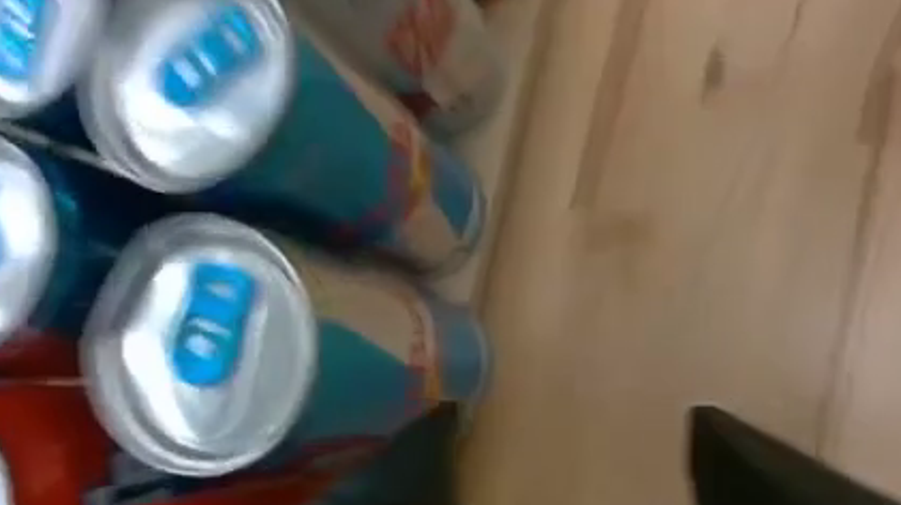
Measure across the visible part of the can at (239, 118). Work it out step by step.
Real span ≈ 8.7 cm
Opposite edges: (118, 6), (381, 249)
Span in the image = √((381 - 118)² + (249 - 6)²) = 358 px
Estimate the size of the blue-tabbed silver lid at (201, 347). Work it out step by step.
Real span ≈ 5.4 cm
Opposite edges: (144, 463), (259, 233)
Span in the image = √((259 - 144)² + (463 - 233)²) = 257 px
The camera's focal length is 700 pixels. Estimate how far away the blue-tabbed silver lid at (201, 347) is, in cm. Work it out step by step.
Distance from the camera = focal length · real span / span in the image = 700 · 5.4 / 257 = 14.7 cm
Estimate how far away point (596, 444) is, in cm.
29.7
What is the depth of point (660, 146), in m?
0.301
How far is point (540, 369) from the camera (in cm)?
30.7
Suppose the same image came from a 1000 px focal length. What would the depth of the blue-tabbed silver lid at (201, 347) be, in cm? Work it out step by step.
Distance from the camera = focal length · real span / span in the image = 1000 · 5.4 / 257 = 21.0 cm
